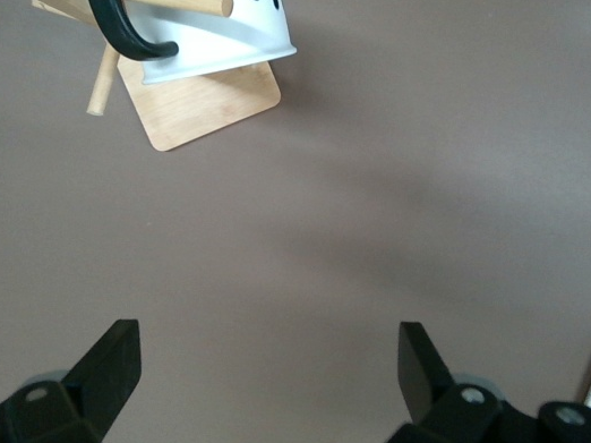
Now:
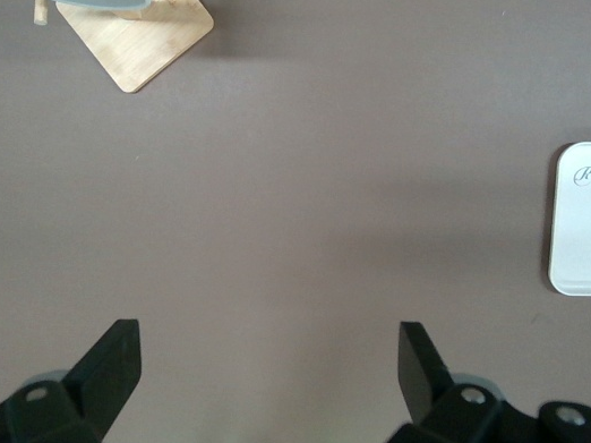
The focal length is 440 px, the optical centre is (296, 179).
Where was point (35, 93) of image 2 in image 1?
[48, 119]
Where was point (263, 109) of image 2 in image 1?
[308, 210]
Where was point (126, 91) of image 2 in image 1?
[158, 149]
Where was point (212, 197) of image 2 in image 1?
[223, 291]
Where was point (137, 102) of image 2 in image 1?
[166, 161]
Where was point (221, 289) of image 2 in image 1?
[204, 392]
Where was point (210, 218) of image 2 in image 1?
[214, 312]
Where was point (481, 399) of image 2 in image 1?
on the gripper
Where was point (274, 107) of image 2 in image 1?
[322, 211]
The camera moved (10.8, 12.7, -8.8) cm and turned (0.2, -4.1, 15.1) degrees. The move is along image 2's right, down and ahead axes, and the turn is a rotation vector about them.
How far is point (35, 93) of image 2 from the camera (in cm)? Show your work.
In image 1: (48, 119)
Lens distortion: small
With the camera's turn undone = (48, 119) rotated by (-0.2, 4.1, -15.1) degrees = (81, 183)
Disparity in y = 183 − 93 = 90 px
Pixels from centre = 183 − 179 = 4 px
Depth = (focal length × move down − pixels from centre × move ahead) ÷ disparity = (440 × 12.7 − 4 × (-8.8)) ÷ 90 = (5588 − (-35.2)) ÷ 90 = 5623.2 ÷ 90 = 62.5 cm
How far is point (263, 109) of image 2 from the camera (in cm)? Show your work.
In image 1: (308, 210)
Lens distortion: small
With the camera's turn undone = (308, 210) rotated by (-0.2, 4.1, -15.1) degrees = (347, 203)
Disparity in y = 203 − 109 = 94 px
Pixels from centre = 203 − 179 = 24 px
Depth = (focal length × move down − pixels from centre × move ahead) ÷ disparity = (440 × 12.7 − 24 × (-8.8)) ÷ 94 = (5588 − (-211.2)) ÷ 94 = 5799.2 ÷ 94 = 61.7 cm
